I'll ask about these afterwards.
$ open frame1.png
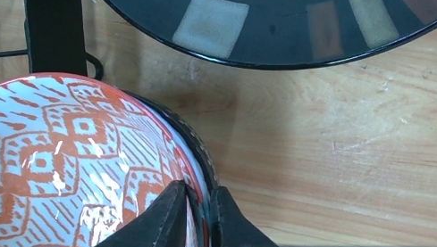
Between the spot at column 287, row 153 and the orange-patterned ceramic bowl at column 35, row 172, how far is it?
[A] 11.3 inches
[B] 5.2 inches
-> B
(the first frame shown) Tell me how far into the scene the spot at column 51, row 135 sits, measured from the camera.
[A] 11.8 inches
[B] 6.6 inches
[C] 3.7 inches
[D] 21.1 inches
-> B
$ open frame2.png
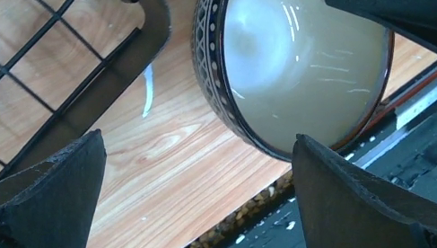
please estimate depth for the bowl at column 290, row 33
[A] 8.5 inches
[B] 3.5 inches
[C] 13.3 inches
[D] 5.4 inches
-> A
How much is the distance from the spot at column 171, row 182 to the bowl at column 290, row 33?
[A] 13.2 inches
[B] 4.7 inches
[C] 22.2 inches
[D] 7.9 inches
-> B
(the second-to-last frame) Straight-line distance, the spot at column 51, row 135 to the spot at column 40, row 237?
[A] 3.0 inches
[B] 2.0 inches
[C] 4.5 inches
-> B
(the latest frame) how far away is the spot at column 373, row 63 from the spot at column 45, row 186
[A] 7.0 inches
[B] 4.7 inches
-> A
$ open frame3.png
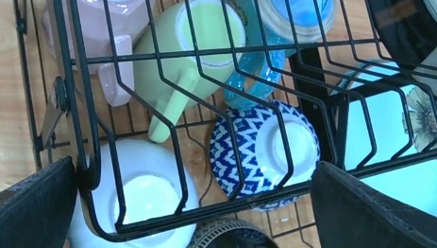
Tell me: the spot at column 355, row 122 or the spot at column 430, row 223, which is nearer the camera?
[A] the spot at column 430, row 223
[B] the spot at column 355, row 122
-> A
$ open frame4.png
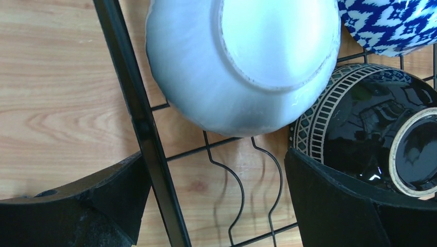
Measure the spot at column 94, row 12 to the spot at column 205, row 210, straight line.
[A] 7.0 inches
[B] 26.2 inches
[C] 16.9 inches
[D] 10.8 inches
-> A
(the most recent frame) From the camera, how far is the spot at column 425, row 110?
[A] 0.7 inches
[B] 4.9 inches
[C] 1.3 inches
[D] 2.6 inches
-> B
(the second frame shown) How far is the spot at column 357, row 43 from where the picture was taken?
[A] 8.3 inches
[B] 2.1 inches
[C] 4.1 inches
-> A
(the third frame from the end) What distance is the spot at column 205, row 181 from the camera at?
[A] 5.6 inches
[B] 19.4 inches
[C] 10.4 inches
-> C
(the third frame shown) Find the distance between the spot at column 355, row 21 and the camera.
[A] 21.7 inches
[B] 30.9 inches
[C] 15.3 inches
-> A
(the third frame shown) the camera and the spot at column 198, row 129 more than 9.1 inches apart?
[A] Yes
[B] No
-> A
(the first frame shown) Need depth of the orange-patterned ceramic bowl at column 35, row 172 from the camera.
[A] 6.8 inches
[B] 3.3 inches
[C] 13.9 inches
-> A
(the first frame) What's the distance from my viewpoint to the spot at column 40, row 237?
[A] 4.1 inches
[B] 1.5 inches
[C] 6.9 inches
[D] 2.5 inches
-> C
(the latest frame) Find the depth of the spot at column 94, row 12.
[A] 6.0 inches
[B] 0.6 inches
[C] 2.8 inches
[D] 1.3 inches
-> A
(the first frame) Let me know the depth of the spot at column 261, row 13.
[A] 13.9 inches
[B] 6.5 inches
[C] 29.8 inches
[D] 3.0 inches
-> B
